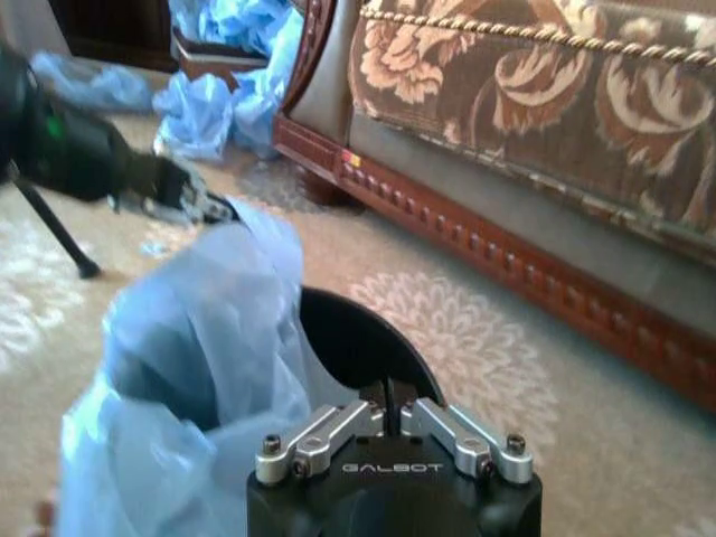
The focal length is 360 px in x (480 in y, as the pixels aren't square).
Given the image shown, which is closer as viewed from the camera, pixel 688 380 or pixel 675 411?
pixel 688 380

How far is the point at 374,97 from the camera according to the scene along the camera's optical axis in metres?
0.750

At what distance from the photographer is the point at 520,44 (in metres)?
0.582

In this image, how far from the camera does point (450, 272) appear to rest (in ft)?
3.018

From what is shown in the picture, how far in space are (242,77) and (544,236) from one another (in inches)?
42.26

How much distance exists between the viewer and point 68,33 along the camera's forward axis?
1.576 meters

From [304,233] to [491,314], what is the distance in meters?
0.481

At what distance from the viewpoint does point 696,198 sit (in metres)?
0.479

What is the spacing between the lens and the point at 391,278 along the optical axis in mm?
862

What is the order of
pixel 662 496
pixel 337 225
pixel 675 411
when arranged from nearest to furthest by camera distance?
pixel 662 496 < pixel 675 411 < pixel 337 225

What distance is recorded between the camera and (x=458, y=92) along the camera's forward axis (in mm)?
646

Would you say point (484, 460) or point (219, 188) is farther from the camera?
point (219, 188)

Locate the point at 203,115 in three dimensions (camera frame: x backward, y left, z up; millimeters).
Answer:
(-1133, 496, 373)

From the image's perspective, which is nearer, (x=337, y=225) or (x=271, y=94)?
(x=337, y=225)

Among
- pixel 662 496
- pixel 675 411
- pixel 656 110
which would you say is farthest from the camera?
pixel 675 411

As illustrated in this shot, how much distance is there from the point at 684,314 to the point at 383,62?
0.621 meters

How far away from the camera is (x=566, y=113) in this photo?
554 mm

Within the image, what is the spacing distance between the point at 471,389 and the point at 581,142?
0.350 m

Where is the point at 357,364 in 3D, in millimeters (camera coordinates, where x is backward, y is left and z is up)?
(-335, 4, -61)

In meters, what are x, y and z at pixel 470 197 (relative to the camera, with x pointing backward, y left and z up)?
(-0.763, -0.228, 0.122)

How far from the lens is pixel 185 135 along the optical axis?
112.0cm

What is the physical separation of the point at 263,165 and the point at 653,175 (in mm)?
1023

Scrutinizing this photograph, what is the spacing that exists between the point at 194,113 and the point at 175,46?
0.454 meters
